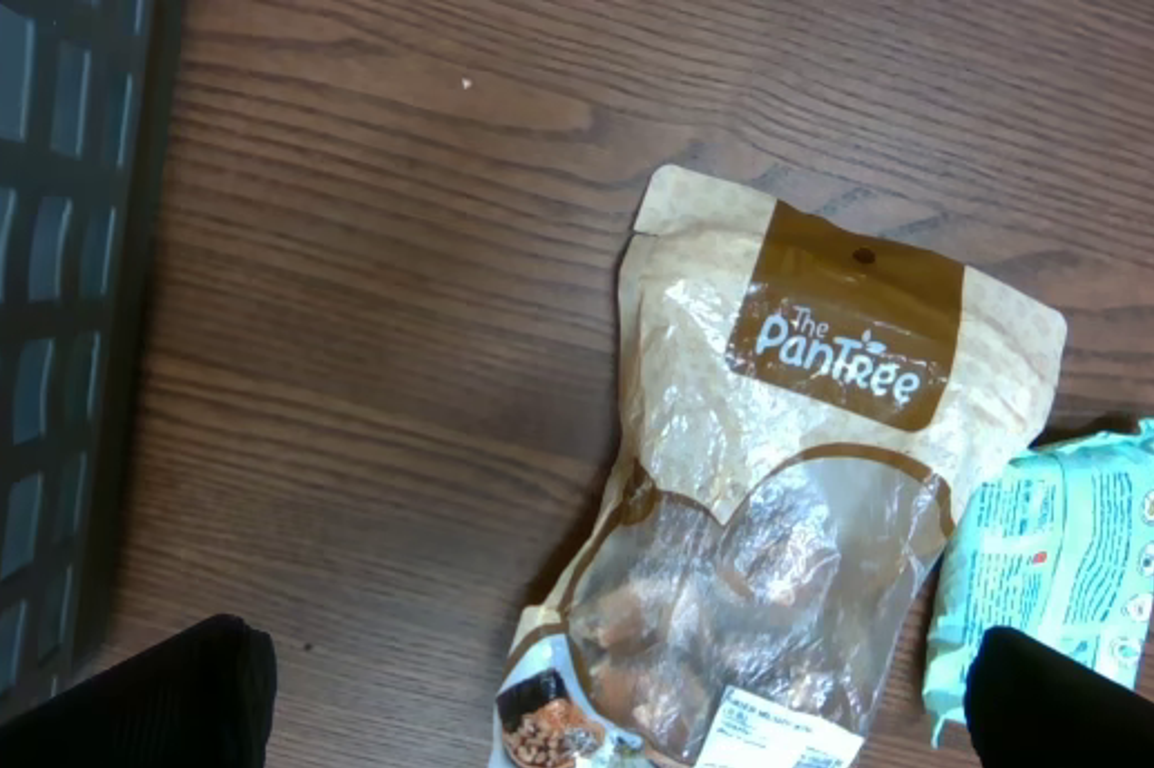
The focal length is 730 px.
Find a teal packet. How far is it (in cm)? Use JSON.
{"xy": [1052, 548], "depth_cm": 25.4}
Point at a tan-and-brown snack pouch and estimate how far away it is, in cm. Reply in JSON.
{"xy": [840, 367], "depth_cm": 23.2}
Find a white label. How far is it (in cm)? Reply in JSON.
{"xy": [775, 751], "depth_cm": 24.8}
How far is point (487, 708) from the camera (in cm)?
28.2
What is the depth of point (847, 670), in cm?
24.5
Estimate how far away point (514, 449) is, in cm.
26.6
